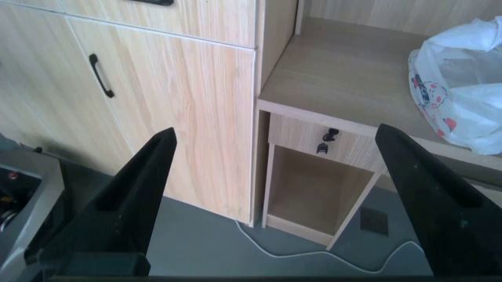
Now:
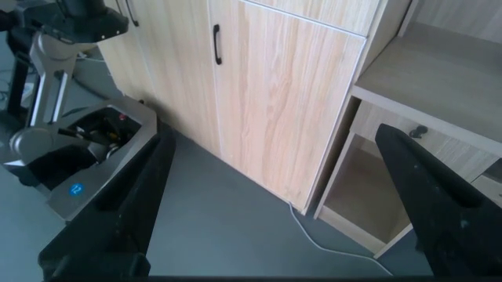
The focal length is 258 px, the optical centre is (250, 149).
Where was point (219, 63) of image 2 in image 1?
[110, 95]
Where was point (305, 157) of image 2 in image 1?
[234, 176]
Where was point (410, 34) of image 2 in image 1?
[307, 31]
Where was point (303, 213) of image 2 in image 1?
[250, 225]
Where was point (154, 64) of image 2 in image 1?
[39, 105]
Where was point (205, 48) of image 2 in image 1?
[90, 81]
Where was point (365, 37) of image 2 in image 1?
[254, 49]
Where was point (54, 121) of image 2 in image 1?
out of view
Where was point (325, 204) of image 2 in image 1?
[268, 212]
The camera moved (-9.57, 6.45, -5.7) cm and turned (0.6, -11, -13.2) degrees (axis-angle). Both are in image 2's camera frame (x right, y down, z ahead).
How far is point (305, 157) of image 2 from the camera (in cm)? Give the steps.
Match in image 1: (234, 176)
Lens distortion: small
Corrected for the turn = (234, 176) rotated by (-0.6, 11, 13.2) degrees = (277, 180)
Shift in x = 277 − 305 = -28 px
Pixels from centre = 277 − 250 = 27 px
Depth = (focal length × move right − pixels from centre × move ahead) ÷ shift = (258 × (-9.57) − 27 × (-5.7)) ÷ (-28) = (-2469.06 − (-153.9)) ÷ (-28) = -2315.16 ÷ (-28) = 82.7 cm
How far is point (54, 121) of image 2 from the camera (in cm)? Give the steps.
Match in image 1: out of view, so can't triangulate
Depth by eye ≈ 82.3 cm
